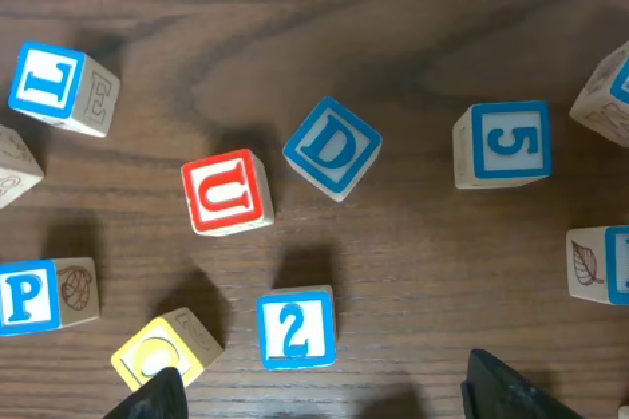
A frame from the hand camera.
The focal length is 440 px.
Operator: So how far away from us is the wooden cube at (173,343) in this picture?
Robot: 177 millimeters
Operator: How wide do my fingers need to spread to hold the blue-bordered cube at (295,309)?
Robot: 30 millimeters
